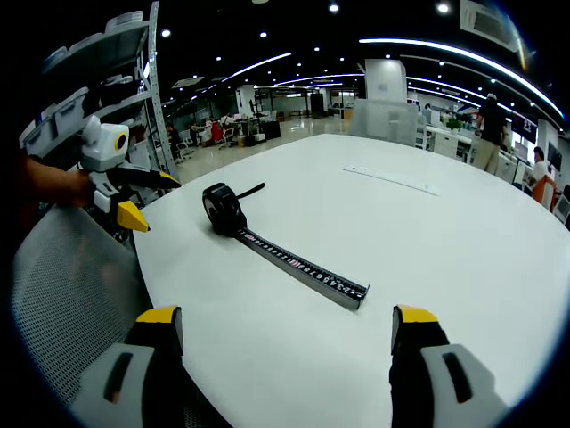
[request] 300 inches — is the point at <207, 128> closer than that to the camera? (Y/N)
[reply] Y
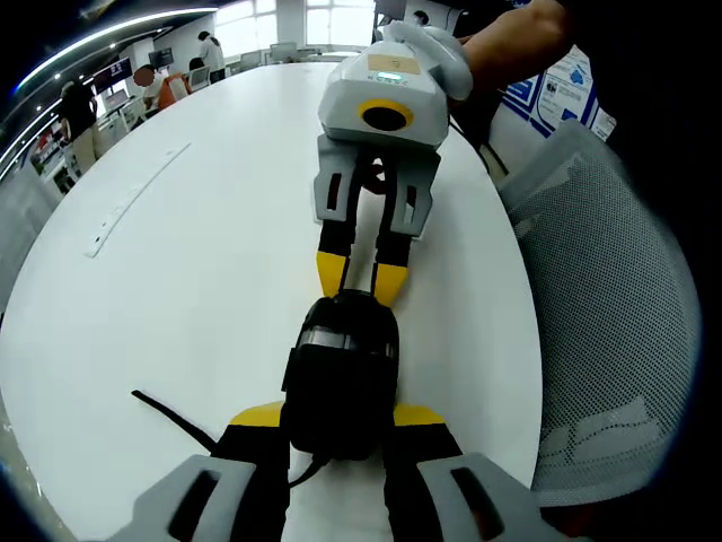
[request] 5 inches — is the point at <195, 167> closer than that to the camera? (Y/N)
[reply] N
